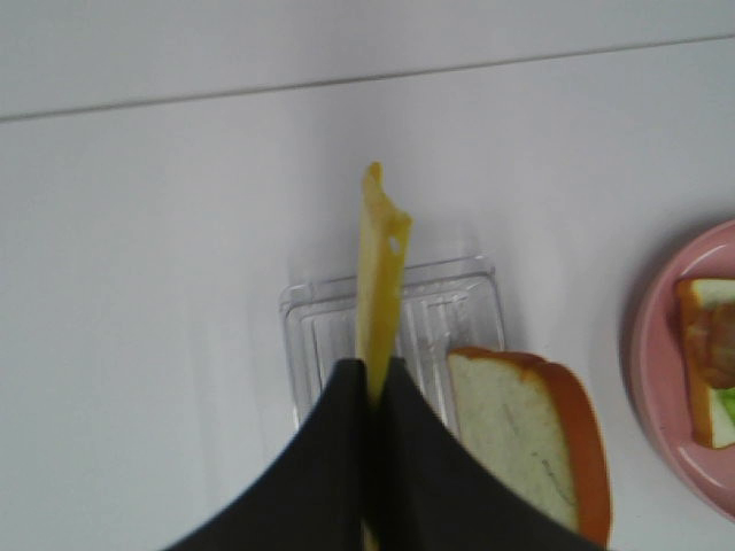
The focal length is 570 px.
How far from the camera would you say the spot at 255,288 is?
0.387 metres
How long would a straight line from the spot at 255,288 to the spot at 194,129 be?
0.120 metres
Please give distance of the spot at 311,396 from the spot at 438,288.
0.113 metres
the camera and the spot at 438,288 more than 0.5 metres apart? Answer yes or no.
no
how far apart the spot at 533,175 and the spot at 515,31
0.109 metres
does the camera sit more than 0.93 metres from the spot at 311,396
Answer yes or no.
no
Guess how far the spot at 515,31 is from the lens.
0.422 metres
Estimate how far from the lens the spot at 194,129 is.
0.399 metres
